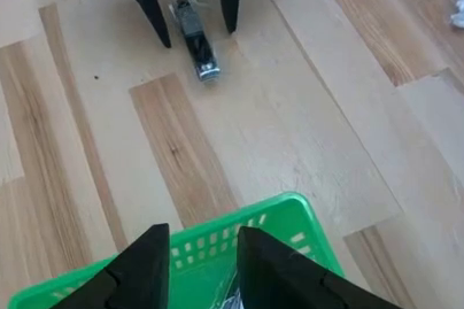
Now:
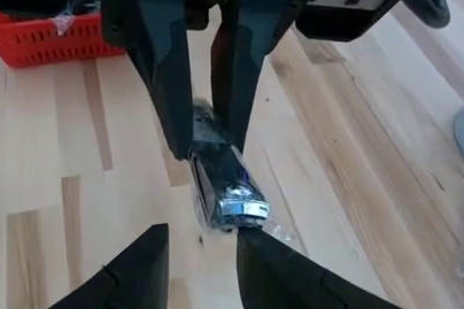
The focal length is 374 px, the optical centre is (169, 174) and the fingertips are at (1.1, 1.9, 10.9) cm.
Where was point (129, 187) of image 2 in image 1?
[106, 4]
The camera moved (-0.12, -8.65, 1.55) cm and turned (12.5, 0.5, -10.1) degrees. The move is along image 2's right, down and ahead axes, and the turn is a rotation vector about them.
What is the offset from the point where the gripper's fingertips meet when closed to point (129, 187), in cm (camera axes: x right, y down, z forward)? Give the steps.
In image 1: (106, 4)
Lens distortion: small
With the camera's turn undone = (106, 4) rotated by (-12.5, -0.5, 10.1) degrees = (129, 87)
Parallax in y = 87 - 187 = -100 px
Pixels from centre = 87 - 174 = -87 px
Depth = (focal length × move down - pixels from centre × move ahead) / parallax = (374 × (-8.65) - (-87) × 1.55) / (-100) = (-3235.1 - (-134.85)) / (-100) = -3100.25 / (-100) = 31.0 cm
Right of the camera = (x - centre x) × depth / focal length = (129 - 169) × 31.0 / 374 = -3.3 cm
Down from the camera = (y - centre y) × depth / focal length = (187 - 174) × 31.0 / 374 = 1.1 cm
Offset = (right, down, depth) - fingertips = (-3.3, 1.1, 31.0) - (1.1, 1.9, 10.9) = (-4.4, -0.8, 20.1) cm
If I closed now, would that point be between the fingertips? no
